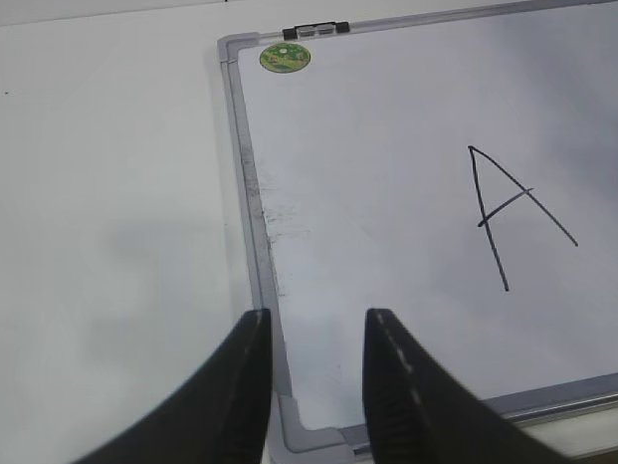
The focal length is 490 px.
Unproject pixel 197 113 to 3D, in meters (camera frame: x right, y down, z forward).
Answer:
(-0.108, -0.115, 0.472)

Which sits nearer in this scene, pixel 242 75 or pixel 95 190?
pixel 95 190

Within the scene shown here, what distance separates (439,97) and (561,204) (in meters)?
0.154

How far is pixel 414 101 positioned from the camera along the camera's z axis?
0.469 m

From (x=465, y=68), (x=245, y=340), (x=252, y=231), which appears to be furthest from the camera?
(x=465, y=68)

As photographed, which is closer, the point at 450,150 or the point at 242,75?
the point at 450,150

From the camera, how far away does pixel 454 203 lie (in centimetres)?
39.3

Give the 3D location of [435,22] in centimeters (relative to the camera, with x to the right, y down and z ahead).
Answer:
(14.2, -23.6, 54.8)

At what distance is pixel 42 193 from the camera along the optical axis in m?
0.416

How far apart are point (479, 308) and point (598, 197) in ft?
0.492

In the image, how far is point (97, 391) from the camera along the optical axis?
12.40 inches

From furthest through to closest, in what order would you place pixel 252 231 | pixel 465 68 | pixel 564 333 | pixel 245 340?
1. pixel 465 68
2. pixel 252 231
3. pixel 564 333
4. pixel 245 340

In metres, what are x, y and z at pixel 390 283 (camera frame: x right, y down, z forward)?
(0.058, 0.037, 0.351)

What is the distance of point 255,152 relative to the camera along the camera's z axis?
434mm

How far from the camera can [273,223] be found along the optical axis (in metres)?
0.386

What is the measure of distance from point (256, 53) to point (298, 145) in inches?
5.85

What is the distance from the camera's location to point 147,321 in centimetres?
34.3

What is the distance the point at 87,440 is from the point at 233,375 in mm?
261

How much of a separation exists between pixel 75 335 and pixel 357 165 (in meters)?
0.252

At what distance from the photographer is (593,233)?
1.225 feet

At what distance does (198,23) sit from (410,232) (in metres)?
0.372

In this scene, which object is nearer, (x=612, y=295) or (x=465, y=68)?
(x=612, y=295)

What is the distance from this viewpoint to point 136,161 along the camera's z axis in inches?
17.15
